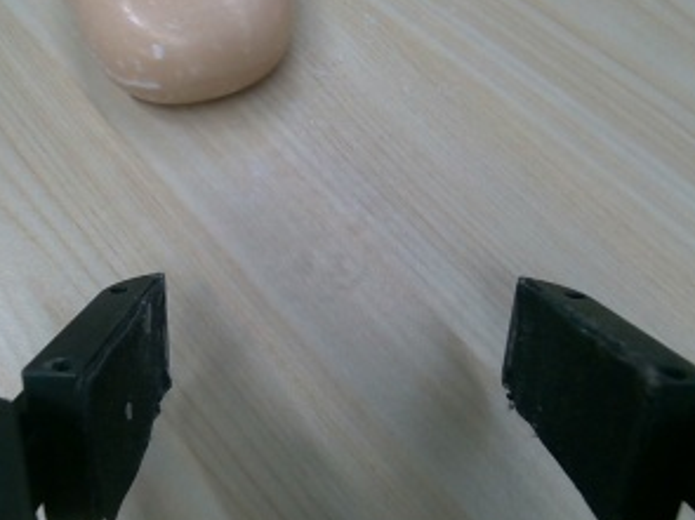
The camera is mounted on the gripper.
Relative to the camera, pixel (512,189) sits at a depth of 13.7 centimetres.
Relative to the camera, pixel (290,104) sits at a depth of 13.8 centimetres.
Relative to the camera, pixel (411,165) sits at a depth of 13.6 centimetres.
Relative to the camera, pixel (180,302) sits at a depth of 11.5 centimetres.
Relative to the camera, pixel (613,271) sits at a depth of 13.3 centimetres.
